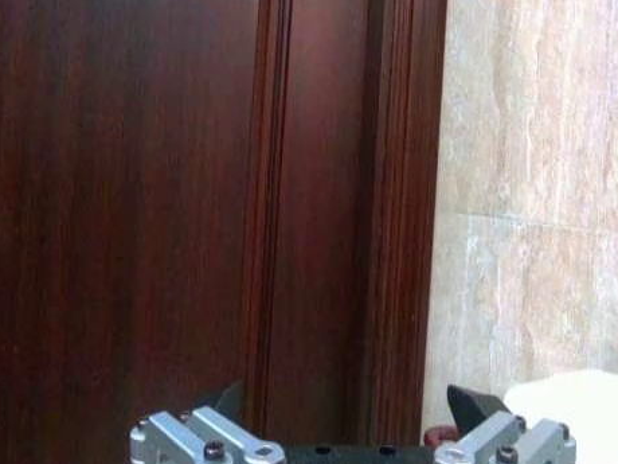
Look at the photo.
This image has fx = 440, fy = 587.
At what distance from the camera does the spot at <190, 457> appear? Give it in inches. 5 in.
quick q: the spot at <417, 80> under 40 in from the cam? Yes.
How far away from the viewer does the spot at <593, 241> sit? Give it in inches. 23 in.
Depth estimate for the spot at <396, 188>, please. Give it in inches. 21 in.
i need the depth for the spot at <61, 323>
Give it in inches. 24 in.
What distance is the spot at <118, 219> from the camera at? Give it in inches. 24 in.
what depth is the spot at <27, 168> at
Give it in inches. 24 in.
